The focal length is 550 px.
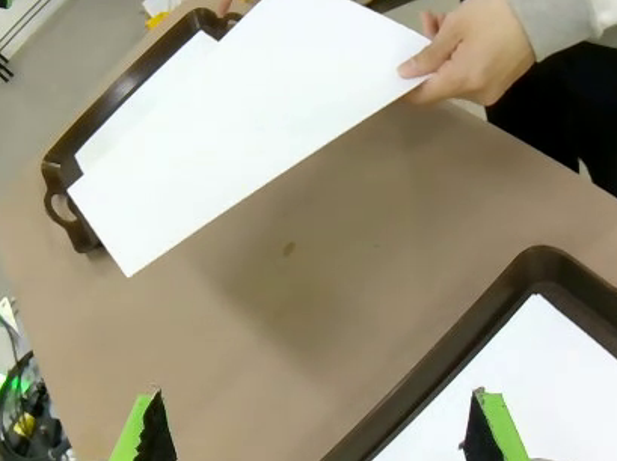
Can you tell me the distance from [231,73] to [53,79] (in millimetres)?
3310

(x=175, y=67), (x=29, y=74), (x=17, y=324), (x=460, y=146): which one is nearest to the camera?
(x=460, y=146)

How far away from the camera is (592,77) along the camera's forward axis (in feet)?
1.970

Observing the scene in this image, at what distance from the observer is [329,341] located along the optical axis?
0.507 metres

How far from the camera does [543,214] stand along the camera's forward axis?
471mm

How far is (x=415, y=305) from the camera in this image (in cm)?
48.7

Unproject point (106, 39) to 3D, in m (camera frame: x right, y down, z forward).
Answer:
(-1.275, -1.209, 3.125)

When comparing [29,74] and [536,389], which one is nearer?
[536,389]

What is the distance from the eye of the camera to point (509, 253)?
0.470 metres

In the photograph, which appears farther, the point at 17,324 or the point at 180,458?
the point at 17,324

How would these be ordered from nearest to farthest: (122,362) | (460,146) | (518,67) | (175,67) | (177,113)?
(518,67), (177,113), (460,146), (122,362), (175,67)

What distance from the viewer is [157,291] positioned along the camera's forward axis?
2.078 ft

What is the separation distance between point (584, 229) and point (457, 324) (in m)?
0.151

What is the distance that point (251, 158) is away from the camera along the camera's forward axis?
406 mm

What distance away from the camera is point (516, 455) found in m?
0.110

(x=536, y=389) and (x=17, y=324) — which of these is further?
(x=17, y=324)

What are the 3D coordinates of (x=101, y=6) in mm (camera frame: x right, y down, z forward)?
(-1477, -1607, 3467)

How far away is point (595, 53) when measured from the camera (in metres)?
0.570

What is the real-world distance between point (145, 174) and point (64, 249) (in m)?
0.399

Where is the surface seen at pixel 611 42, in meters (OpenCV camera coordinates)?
(0.352, -0.222, 0.538)

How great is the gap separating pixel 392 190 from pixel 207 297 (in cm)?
23.5

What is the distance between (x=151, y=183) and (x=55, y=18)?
4.224m

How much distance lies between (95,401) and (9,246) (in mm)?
398
